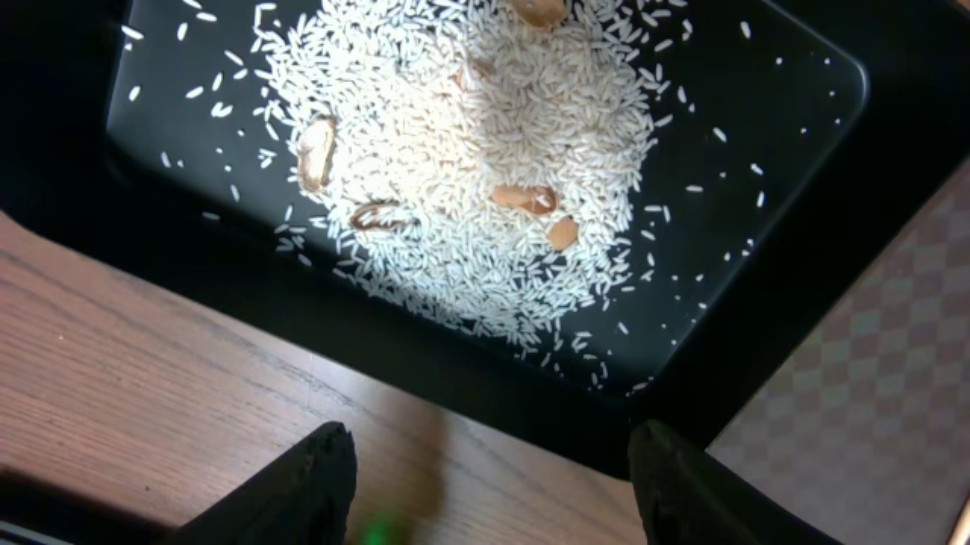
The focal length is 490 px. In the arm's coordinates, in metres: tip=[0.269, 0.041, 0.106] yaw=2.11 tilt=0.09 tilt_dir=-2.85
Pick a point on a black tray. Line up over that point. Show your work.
Black tray: at (93, 194)
Where the gripper would land: (481, 254)
Offset right in the image ≈ -0.144 m
Offset up in the image ≈ 0.027 m
Image right, in the arm's axes = (cos(yaw), sin(yaw)) = (cos(2.11), sin(2.11)) = (-0.513, 0.858)
Image up, in the arm's axes = (-sin(yaw), cos(yaw)) = (-0.858, -0.513)
Move = offset right · image right + offset up · image up = -0.144 · (-0.513, 0.858) + 0.027 · (-0.858, -0.513) = (0.051, -0.137) m
Target = tip + move = (0.269, 0.041) + (0.051, -0.137) = (0.320, -0.096) m
Length of the move = √(0.051² + (-0.137)²) = 0.146 m
Lined up already (within 0.02 m)? 0.146 ≥ 0.02, so no
